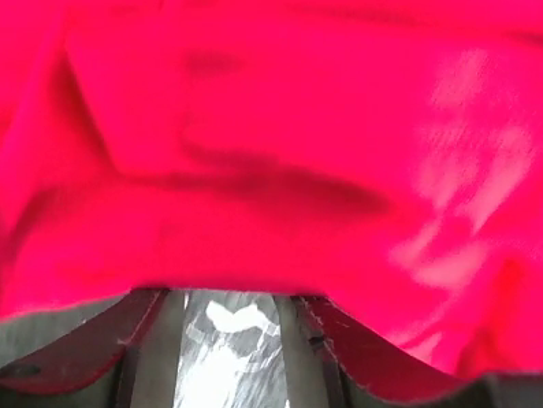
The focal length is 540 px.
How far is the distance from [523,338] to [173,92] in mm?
114

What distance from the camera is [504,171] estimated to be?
129mm

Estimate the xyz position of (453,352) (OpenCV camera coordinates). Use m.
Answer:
(0.051, 0.042, 0.152)

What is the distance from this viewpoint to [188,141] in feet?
0.389

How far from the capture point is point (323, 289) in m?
0.136

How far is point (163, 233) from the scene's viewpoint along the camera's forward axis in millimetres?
126

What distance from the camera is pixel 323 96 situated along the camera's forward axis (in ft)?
0.389

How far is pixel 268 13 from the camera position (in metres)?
0.110

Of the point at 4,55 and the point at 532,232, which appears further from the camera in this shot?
the point at 532,232

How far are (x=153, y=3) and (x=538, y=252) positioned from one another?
0.361 ft

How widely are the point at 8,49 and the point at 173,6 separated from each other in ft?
0.123

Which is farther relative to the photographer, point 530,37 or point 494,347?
point 494,347

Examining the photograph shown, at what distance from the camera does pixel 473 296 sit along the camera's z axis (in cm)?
14.2

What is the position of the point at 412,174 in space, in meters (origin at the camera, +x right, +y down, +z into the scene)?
(0.033, -0.007, 0.127)

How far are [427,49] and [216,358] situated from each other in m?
0.108

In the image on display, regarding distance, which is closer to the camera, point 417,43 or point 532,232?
point 417,43

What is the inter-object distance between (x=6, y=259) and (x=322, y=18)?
0.091m

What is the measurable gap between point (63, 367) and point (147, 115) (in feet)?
0.196

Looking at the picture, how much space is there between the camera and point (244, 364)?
0.550 feet

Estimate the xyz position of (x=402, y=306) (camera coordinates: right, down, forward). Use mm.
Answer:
(34, 26, 140)

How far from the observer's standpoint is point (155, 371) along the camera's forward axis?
0.348ft
